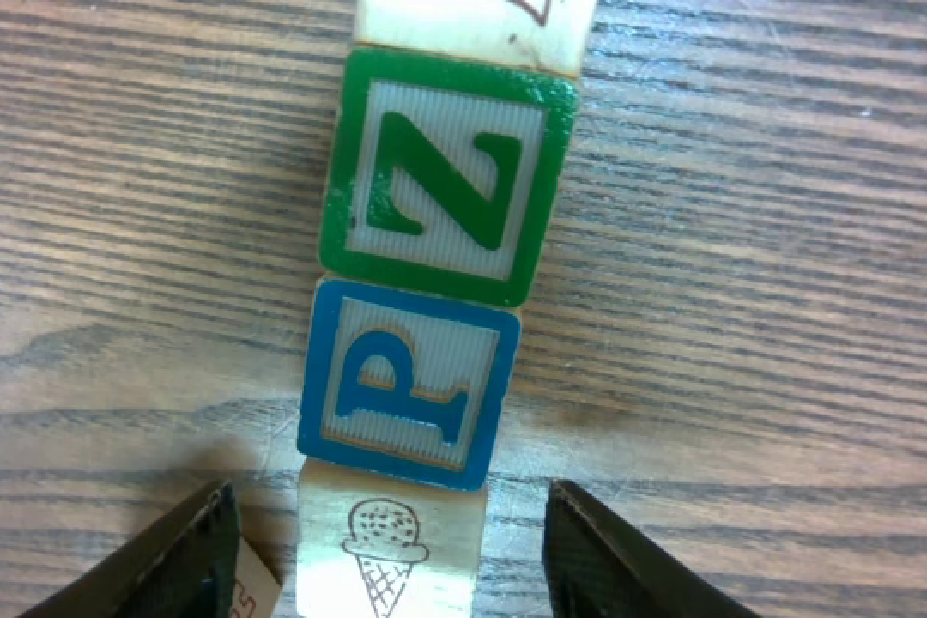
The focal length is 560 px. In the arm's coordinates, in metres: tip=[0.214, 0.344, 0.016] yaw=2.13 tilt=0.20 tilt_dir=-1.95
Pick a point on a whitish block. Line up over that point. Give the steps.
Whitish block: at (387, 531)
Where the gripper would land: (386, 511)
Gap right in the picture: about 0.001 m
Gap up in the picture: about -0.001 m
Picture right, in the arm's axes = (cos(yaw), sin(yaw)) = (cos(2.13), sin(2.13)) = (-0.531, 0.848)
Picture up, in the arm's axes = (-sin(yaw), cos(yaw)) = (-0.848, -0.531)
Move = gap right * picture right + gap up * picture up = 0.001 * (-0.531, 0.848) + (-0.001) * (-0.848, -0.531) = (0.000, 0.001) m
Goal = tip + move = (0.214, 0.344) + (0.000, 0.001) = (0.214, 0.345) m
Length of the move = sqrt(0.000^2 + 0.001^2) = 0.001 m
Lined up before moving (within 0.02 m)? 0.001 < 0.02, so yes
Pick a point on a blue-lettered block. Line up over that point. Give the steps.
Blue-lettered block: at (411, 359)
Where the gripper would land: (386, 511)
Gap right in the picture: about 0.005 m
Gap up in the picture: about 0.030 m
Picture right, in the arm's axes = (cos(yaw), sin(yaw)) = (cos(2.13), sin(2.13)) = (-0.531, 0.848)
Picture up, in the arm's axes = (-sin(yaw), cos(yaw)) = (-0.848, -0.531)
Move = gap right * picture right + gap up * picture up = 0.005 * (-0.531, 0.848) + 0.030 * (-0.848, -0.531) = (-0.028, -0.012) m
Goal = tip + move = (0.214, 0.344) + (-0.028, -0.012) = (0.186, 0.332) m
Length of the move = sqrt((-0.028)^2 + (-0.012)^2) = 0.030 m
Lined up before moving (within 0.02 m)? 0.030 >= 0.02, so no
